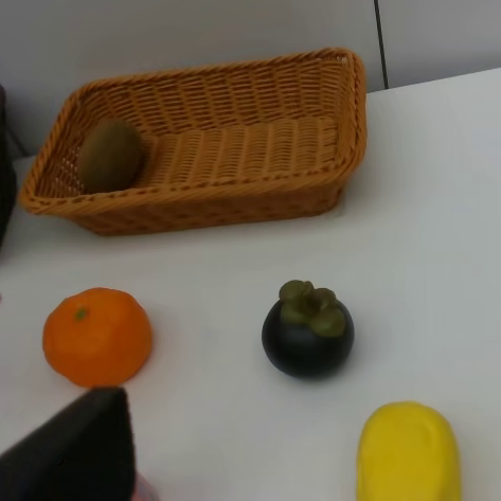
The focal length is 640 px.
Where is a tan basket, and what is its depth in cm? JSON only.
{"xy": [253, 141], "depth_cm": 66.3}
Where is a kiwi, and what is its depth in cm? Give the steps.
Position in the image: (109, 157)
Endpoints: (78, 156), (141, 156)
Size in pixels = 141 - 78 = 63 px
Actual size ≈ 5.7 cm
Distance from the camera = focal length · actual size / size in pixels = 640 · 5.7 / 63 = 57.9 cm
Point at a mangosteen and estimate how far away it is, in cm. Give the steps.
Position in the image: (307, 332)
Endpoints: (288, 374), (330, 290)
Size in pixels = √((330 - 288)² + (374 - 290)²) = 94 px
Actual size ≈ 6.1 cm
Distance from the camera = focal length · actual size / size in pixels = 640 · 6.1 / 94 = 41.5 cm
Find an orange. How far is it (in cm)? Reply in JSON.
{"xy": [97, 334], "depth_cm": 44.1}
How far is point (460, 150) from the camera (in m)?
0.60
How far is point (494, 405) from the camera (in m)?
0.41
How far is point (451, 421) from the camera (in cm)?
41.1
